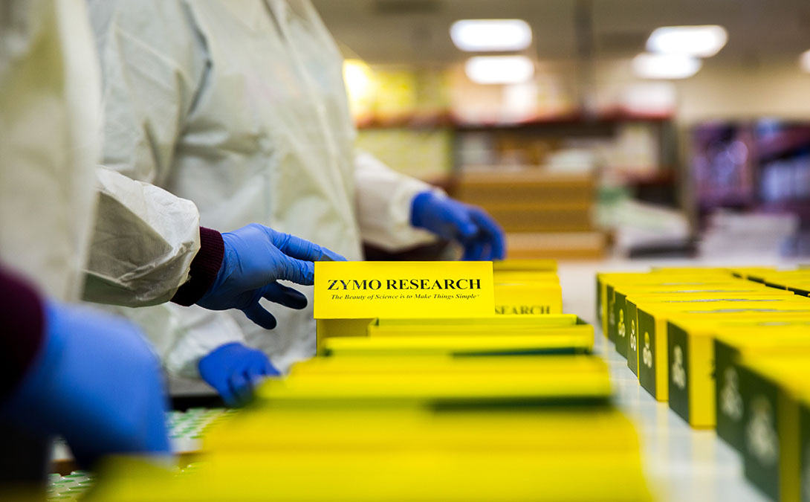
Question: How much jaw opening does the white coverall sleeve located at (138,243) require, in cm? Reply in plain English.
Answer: A grasp on the white coverall sleeve located at (138,243) requires a jaw opening of about 11.8 centimeters.

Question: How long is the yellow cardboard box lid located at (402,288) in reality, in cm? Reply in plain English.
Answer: From one end to the other, the yellow cardboard box lid located at (402,288) is roughly 17.1 centimeters.

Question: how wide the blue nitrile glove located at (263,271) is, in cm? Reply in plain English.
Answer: A gripper closing on the blue nitrile glove located at (263,271) needs an opening of about 11.5 centimeters.

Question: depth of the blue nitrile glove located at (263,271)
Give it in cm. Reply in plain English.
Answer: The blue nitrile glove located at (263,271) appears at a camera distance of 114.4 centimeters.

